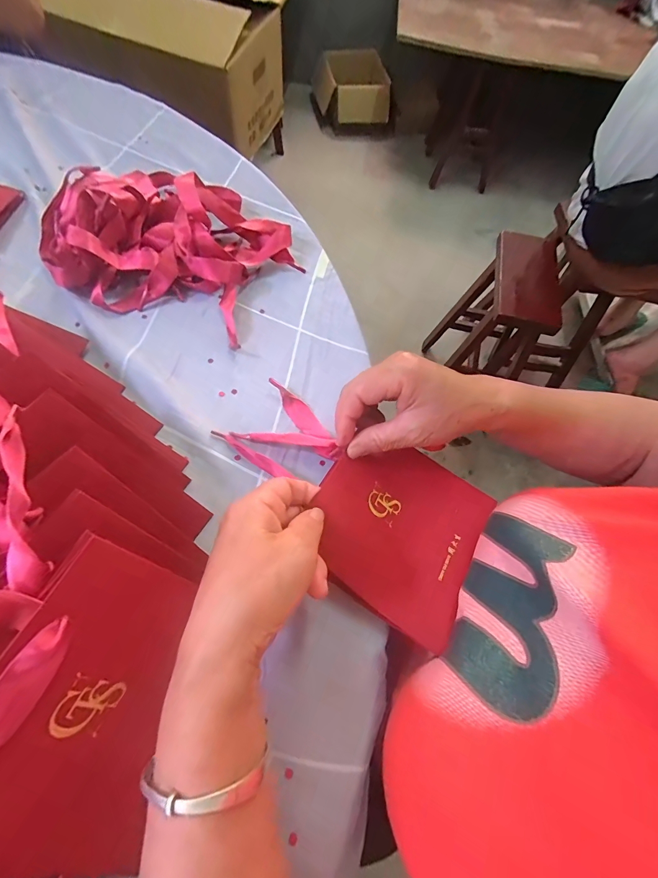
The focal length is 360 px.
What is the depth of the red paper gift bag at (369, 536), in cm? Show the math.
Opposite edges: (211, 431), (456, 605)
True size ≈ 24.1 cm
Apparent size = √((456 − 211)² + (605 − 431)²) = 301 px
Depth = focal length × true size ÷ apparent size = 360 × 24.1 ÷ 301 = 28.8 cm
